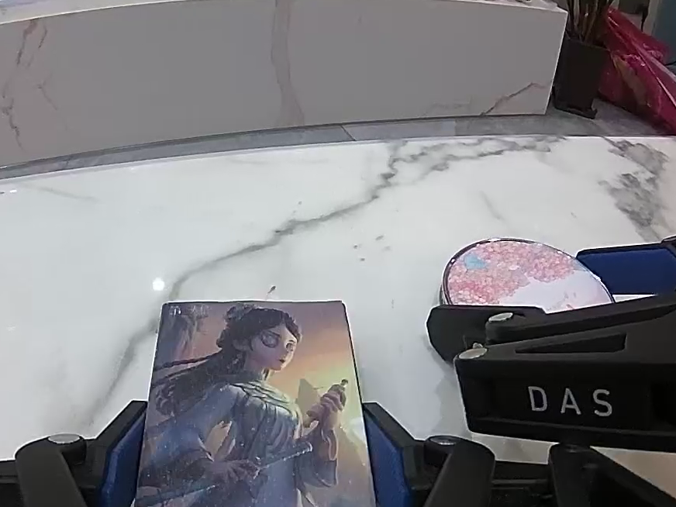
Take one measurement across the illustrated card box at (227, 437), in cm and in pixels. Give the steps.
Actual size ≈ 4.7 cm
Edge pixels: (143, 438), (366, 437)
Size in pixels = √((366 − 143)² + (438 − 437)²) = 223 px
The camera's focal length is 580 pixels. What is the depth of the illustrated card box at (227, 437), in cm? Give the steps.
Depth = focal length × actual size / size in pixels = 580 × 4.7 / 223 = 12.2 cm
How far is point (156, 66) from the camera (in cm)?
108.1
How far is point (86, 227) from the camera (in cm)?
25.8
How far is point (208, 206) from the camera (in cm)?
27.2
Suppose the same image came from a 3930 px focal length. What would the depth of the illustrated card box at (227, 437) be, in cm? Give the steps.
Depth = focal length × actual size / size in pixels = 3930 × 4.7 / 223 = 82.8 cm
